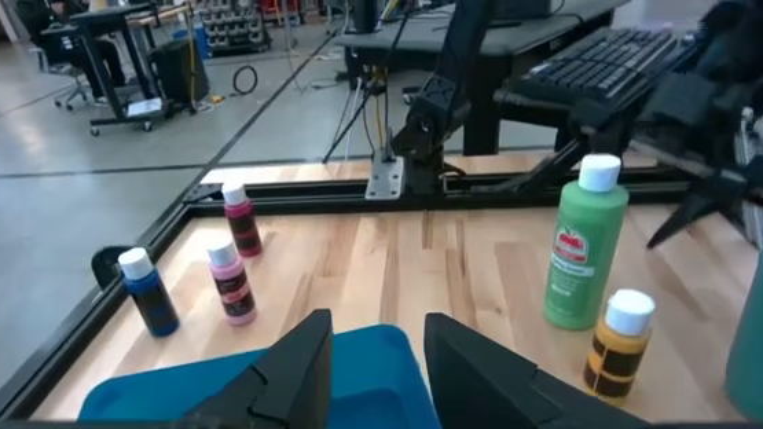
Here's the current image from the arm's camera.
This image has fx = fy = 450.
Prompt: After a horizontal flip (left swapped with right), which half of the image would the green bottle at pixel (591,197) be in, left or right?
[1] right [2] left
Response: [2] left

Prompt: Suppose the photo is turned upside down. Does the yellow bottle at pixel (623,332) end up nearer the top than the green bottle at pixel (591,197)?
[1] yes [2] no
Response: [1] yes

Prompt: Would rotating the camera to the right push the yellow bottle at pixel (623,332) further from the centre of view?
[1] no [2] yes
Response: [1] no

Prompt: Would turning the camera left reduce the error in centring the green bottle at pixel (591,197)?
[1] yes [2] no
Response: [2] no

